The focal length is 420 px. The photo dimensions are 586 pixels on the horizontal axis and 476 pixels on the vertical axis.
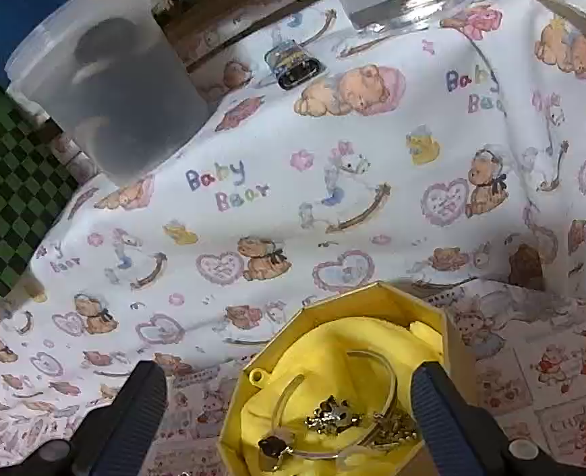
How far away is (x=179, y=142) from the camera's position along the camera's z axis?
21.6 cm

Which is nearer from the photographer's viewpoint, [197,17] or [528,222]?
[528,222]

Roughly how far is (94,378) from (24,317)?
81mm

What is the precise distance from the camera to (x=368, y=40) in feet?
0.591

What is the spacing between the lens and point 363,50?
0.176 metres

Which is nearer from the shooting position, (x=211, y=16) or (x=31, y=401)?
(x=211, y=16)

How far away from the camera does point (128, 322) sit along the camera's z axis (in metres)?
0.263

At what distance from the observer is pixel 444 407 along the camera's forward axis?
0.284 feet

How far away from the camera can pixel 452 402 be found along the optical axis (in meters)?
0.087

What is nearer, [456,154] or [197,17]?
[456,154]

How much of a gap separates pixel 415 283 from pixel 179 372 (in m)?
0.187

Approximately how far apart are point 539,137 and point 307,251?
0.135 m

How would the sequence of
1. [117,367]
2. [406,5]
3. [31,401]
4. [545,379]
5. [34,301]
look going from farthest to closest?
[31,401] > [117,367] > [34,301] > [406,5] > [545,379]

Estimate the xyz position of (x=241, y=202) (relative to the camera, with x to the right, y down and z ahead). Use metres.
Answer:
(-0.025, -0.017, 0.199)

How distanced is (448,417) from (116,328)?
0.244 m

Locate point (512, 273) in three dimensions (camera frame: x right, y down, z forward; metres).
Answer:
(0.136, 0.021, 0.230)

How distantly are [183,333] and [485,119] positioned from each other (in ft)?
0.740

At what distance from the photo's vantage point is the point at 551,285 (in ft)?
0.662

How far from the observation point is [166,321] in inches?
10.23

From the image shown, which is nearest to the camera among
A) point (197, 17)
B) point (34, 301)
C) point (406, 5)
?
point (406, 5)

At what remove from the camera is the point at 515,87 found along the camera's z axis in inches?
5.93

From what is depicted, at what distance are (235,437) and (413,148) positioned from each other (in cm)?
16.6

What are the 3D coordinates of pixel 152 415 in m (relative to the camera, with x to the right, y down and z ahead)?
(-0.036, 0.045, 0.094)
